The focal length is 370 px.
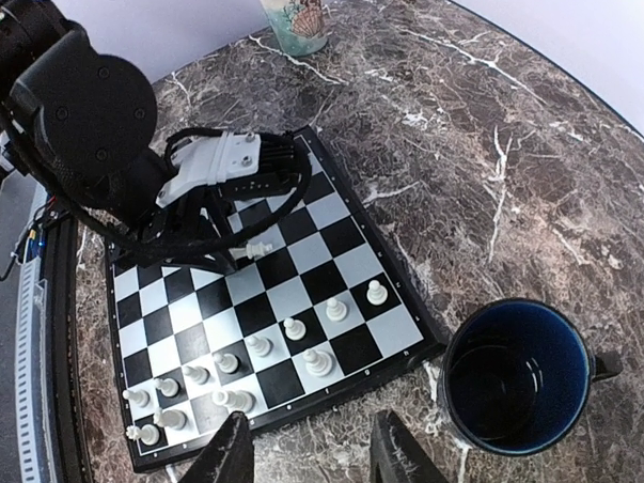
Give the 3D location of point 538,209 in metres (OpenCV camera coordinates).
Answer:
(0.205, -0.030, 0.305)

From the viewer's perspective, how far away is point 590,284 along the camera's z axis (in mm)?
257

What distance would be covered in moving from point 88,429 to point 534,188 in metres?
0.51

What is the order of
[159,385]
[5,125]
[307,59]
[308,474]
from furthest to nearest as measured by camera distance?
[307,59] > [159,385] > [308,474] > [5,125]

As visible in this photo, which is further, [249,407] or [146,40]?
[146,40]

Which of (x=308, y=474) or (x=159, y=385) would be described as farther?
(x=159, y=385)

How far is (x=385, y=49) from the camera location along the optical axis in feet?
1.59

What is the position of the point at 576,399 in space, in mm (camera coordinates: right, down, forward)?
(142, 87, 158)

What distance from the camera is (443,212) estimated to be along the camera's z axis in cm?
32.7

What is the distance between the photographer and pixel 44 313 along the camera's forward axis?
0.37 m

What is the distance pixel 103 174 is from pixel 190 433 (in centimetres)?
21.5

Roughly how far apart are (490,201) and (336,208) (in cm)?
14.7

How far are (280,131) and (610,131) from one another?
16.06 inches

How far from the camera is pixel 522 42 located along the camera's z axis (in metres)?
0.46

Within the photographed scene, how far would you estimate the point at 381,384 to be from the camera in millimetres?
262

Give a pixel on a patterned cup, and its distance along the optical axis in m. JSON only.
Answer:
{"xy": [294, 15], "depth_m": 0.456}

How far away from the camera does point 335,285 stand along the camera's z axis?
29.6 cm

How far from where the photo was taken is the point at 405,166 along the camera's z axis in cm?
36.4
